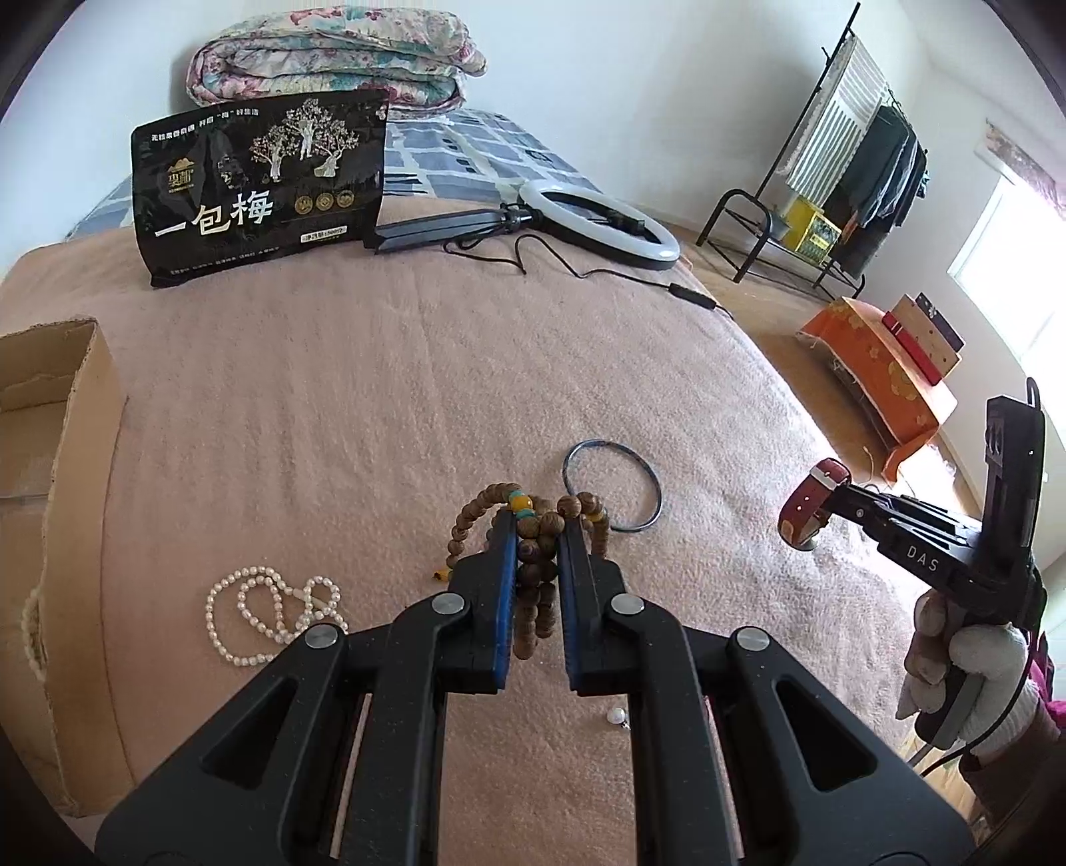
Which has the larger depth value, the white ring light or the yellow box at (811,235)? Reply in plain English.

For the white ring light versus the yellow box at (811,235), the deeper object is the yellow box.

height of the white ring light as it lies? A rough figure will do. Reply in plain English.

The white ring light stands 3 cm high.

